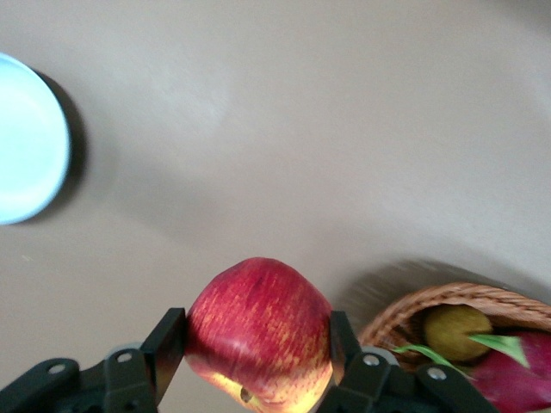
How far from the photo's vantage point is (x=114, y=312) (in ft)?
1.418

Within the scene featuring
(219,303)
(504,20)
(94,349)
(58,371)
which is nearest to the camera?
(58,371)

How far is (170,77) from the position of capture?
0.393 meters

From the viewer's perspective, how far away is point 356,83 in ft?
1.253

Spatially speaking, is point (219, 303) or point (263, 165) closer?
point (219, 303)

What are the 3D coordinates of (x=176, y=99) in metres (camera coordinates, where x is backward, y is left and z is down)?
(-0.396, 0.121, -0.132)

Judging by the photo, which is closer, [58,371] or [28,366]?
[58,371]

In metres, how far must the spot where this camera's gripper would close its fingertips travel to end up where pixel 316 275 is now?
0.255

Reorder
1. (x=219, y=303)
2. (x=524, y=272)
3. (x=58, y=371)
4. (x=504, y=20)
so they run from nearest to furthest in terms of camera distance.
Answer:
1. (x=58, y=371)
2. (x=219, y=303)
3. (x=504, y=20)
4. (x=524, y=272)

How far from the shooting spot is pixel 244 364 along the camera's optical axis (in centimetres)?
12.5

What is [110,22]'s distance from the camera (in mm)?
389

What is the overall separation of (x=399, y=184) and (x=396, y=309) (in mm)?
143

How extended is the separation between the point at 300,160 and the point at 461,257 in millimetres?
225

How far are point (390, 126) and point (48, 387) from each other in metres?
0.380

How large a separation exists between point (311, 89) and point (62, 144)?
308 mm

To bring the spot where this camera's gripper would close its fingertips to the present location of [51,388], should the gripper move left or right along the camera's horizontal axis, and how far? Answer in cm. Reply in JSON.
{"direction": "left", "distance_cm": 5.5}

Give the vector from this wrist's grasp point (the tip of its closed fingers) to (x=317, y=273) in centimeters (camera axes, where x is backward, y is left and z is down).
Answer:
(-24.7, -5.8, 1.5)

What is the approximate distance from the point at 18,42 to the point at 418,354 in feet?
1.959

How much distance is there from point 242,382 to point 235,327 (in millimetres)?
21

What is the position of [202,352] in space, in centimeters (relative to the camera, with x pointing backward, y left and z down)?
(-13.5, 3.1, 5.8)

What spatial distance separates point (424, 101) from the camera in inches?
14.96

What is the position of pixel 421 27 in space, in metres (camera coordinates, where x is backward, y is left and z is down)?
(-0.370, -0.160, -0.205)

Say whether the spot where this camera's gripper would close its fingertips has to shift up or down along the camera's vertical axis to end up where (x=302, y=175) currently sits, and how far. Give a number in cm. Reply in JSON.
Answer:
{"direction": "up", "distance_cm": 10.4}

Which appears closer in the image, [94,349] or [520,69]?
[520,69]

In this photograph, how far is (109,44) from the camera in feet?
1.287

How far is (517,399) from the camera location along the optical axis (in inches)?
12.52

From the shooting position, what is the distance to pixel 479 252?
39.7 cm
